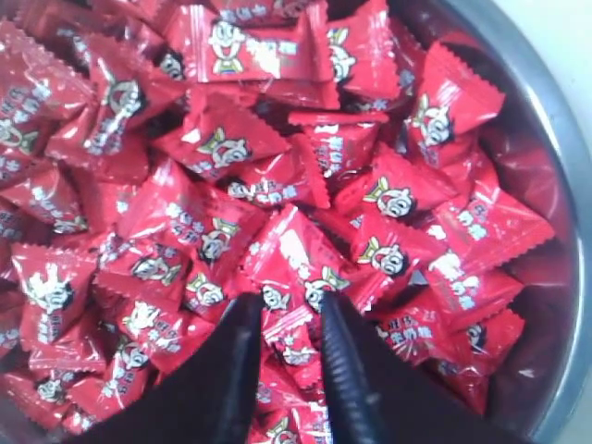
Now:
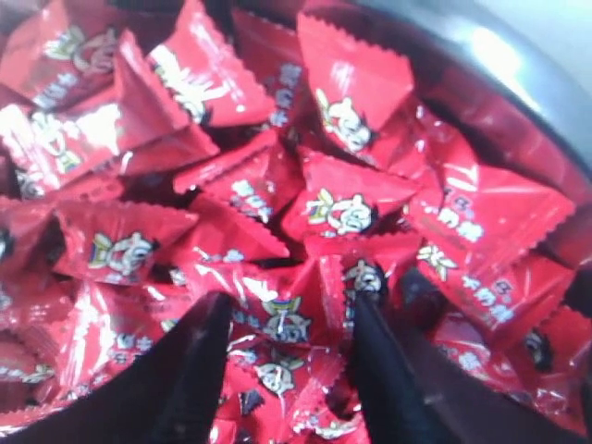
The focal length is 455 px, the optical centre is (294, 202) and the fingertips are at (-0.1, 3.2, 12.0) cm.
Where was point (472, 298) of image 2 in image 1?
[448, 287]
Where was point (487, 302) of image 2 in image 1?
[458, 292]
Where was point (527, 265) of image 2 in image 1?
[493, 273]
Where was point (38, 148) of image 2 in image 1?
[205, 46]
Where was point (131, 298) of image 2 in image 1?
[198, 190]
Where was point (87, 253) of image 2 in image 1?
[203, 138]
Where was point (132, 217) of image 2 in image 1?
[248, 127]
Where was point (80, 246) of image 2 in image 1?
[200, 131]
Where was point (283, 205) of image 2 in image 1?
[349, 171]
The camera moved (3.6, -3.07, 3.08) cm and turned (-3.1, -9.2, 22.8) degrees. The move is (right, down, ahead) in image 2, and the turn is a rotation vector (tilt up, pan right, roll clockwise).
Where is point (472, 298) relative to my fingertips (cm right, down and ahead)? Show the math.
Match in image 1: (448, 287)
Lens distortion: small
Without the rotation = (448, 287) rotated by (3.1, 9.2, -22.8) degrees = (550, 182)
Shift in y = 182 − 298 = -116 px
Pixels from centre = 182 − 202 = -20 px
Depth = (focal length × move down − pixels from centre × move ahead) / shift = (455 × (-3.07) − (-20) × 3.08) / (-116) = (-1396.85 − (-61.6)) / (-116) = -1335.25 / (-116) = 11.5 cm
Right of the camera = (x − centre x) × depth / focal length = (472 − 294) × 11.5 / 455 = 4.5 cm
Down from the camera = (y − centre y) × depth / focal length = (298 − 202) × 11.5 / 455 = 2.4 cm
From the fingertips = (right, down, depth) − fingertips = (4.5, 2.4, 11.5) − (-0.1, 3.2, 12.0) = (4.6, -0.8, -0.5) cm
Would closing now pinch that exact spot? maybe
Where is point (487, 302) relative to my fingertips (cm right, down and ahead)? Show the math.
Match in image 1: (458, 292)
Lens distortion: small
Without the rotation = (458, 292) rotated by (3.1, 9.2, -22.8) degrees = (563, 183)
Shift in y = 183 − 302 = -119 px
Pixels from centre = 183 − 202 = -19 px
Depth = (focal length × move down − pixels from centre × move ahead) / shift = (455 × (-3.07) − (-19) × 3.08) / (-119) = (-1396.85 − (-58.52)) / (-119) = -1338.33 / (-119) = 11.2 cm
Right of the camera = (x − centre x) × depth / focal length = (487 − 294) × 11.2 / 455 = 4.8 cm
Down from the camera = (y − centre y) × depth / focal length = (302 − 202) × 11.2 / 455 = 2.5 cm
From the fingertips = (right, down, depth) − fingertips = (4.8, 2.5, 11.2) − (-0.1, 3.2, 12.0) = (4.9, -0.7, -0.8) cm
Would closing now pinch that exact spot? maybe
